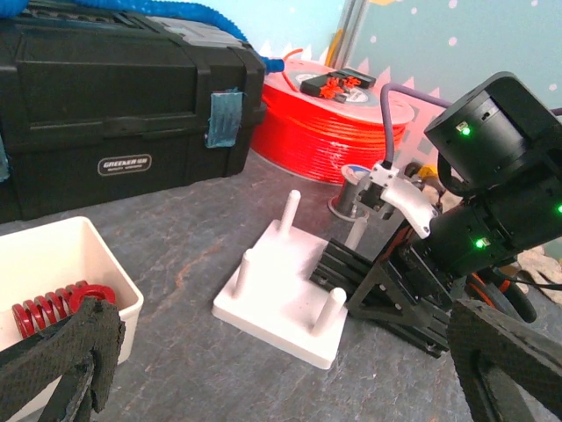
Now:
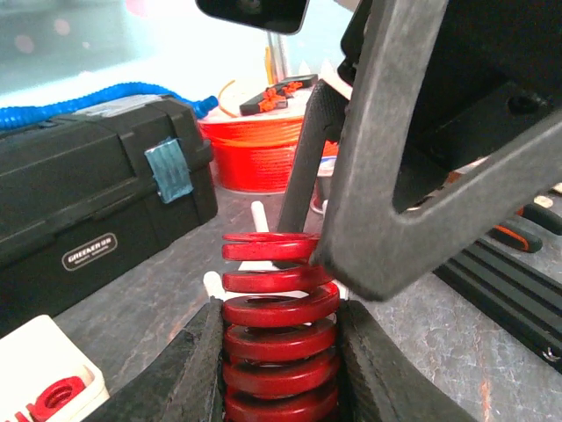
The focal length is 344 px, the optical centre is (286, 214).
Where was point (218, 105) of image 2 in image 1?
[282, 70]
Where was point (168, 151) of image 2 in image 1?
[231, 101]
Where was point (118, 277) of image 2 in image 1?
[135, 195]
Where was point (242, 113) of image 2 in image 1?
[302, 90]
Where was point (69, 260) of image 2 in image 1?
[104, 166]
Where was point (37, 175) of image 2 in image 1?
[113, 77]
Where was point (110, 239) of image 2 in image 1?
[146, 160]
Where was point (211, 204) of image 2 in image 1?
[240, 162]
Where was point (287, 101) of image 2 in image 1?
[345, 97]
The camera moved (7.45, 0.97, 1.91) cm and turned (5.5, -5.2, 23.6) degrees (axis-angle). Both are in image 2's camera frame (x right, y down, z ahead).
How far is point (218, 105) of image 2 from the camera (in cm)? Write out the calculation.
Match in image 1: (282, 70)
Lens distortion: small
With the camera's turn undone = (282, 70) rotated by (-5.5, 5.2, -23.6) degrees = (263, 114)
Shift in x = 263 - 218 = 45 px
Pixels from centre = 263 - 286 = -23 px
Depth = (focal length * move right - pixels from centre * move ahead) / shift = (344 * 7.45 - (-23) * 1.91) / 45 = (2562.8 - (-43.93)) / 45 = 2606.73 / 45 = 57.9 cm
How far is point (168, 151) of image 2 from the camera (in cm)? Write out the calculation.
Match in image 1: (231, 101)
Lens distortion: small
With the camera's turn undone = (231, 101) rotated by (-5.5, 5.2, -23.6) degrees = (230, 161)
Shift in x = 230 - 168 = 62 px
Pixels from centre = 230 - 286 = -56 px
Depth = (focal length * move right - pixels from centre * move ahead) / shift = (344 * 7.45 - (-56) * 1.91) / 62 = (2562.8 - (-106.96)) / 62 = 2669.76 / 62 = 43.1 cm
